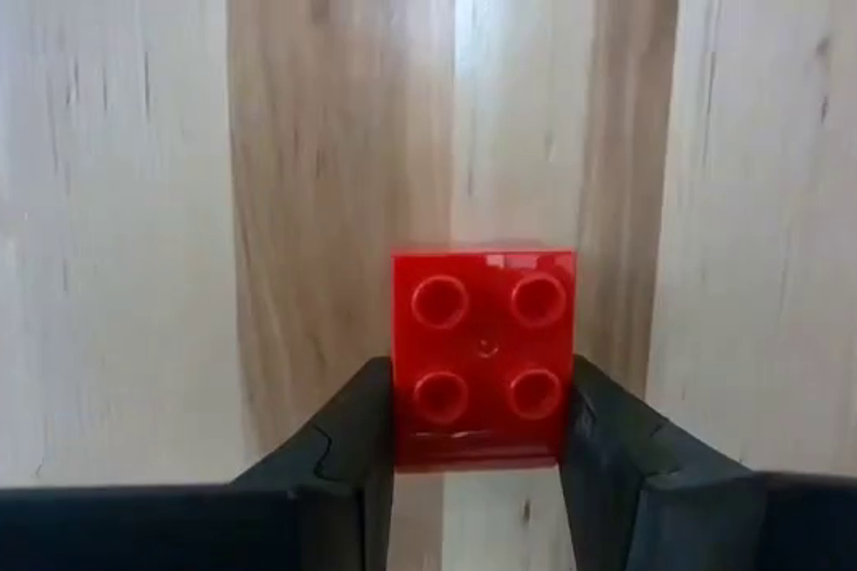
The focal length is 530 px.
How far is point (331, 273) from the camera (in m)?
0.109
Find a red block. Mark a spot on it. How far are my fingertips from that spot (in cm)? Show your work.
Where the fingertips would meet: pixel (468, 386), depth ~ 11.0 cm
Red block: pixel (483, 304), depth ~ 8.9 cm
Forward = object depth - fingertip depth = 8.9 - 11.0 = -2.1 cm
Right of the fingertips ~ 0.1 cm
Down from the fingertips ~ -1.8 cm
Straight-line distance = sqrt(forward**2 + right**2 + down**2) = sqrt((-2.1)**2 + 0.1**2 + (-1.8)**2) = 2.8 cm
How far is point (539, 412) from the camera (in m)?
0.092
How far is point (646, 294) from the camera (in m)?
0.113
